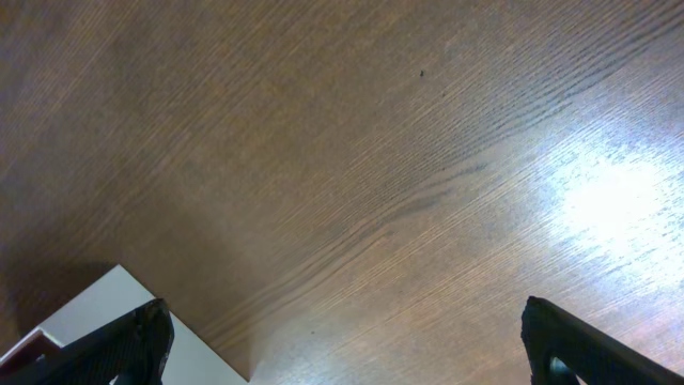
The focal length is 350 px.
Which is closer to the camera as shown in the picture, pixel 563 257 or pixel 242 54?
pixel 242 54

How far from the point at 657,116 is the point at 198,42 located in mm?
360

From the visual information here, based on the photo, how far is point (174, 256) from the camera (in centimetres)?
33.9

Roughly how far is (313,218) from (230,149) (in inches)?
3.72

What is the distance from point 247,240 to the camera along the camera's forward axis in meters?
0.326

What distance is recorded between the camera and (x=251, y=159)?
0.985 ft

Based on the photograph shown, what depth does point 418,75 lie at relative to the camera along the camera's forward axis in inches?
10.50

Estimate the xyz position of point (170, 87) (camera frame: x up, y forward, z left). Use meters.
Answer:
(0.086, 0.286, 0.140)

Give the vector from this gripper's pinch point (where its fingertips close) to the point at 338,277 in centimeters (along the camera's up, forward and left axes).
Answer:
(-4.7, 23.5, 0.0)

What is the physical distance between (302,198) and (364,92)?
4.12 inches

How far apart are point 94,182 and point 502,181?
1.200 feet

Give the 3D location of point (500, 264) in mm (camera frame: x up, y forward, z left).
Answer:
(-66, 312, -146)

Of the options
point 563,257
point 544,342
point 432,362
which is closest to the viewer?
point 544,342

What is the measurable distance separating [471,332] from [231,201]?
10.33 inches

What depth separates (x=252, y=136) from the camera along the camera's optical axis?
0.293 meters

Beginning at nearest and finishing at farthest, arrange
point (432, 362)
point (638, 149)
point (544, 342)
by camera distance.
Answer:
point (544, 342)
point (638, 149)
point (432, 362)

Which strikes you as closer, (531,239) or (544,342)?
(544,342)

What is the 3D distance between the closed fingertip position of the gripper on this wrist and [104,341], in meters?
0.054

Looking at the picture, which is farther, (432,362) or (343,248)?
(432,362)

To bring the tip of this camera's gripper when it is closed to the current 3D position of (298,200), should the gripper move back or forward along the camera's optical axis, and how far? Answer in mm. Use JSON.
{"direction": "forward", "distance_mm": 214}

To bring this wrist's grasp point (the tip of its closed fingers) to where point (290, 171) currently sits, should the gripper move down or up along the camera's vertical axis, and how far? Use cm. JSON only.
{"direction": "up", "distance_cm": 5.2}

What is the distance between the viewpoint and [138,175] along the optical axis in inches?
12.39

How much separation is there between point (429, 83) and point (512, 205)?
12.6 centimetres

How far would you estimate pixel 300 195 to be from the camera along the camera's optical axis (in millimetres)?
307

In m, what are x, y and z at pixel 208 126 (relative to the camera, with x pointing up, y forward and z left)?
(0.055, 0.294, 0.110)

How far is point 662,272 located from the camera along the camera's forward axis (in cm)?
30.2

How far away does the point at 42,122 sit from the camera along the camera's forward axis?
0.307m
